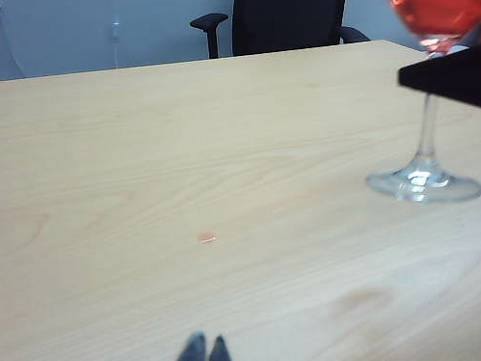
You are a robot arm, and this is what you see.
### Compute the depth of the table located at (175, 156) in camera coordinates. Report lengths in cm.
Somewhere near 48.3 cm.

### For this image, determine the depth of the spot at (55, 66). Report lengths in cm.
192.2 cm or so.

### What's the depth of the spot at (167, 231) in this frame? Report lengths in cm.
About 36.6 cm.

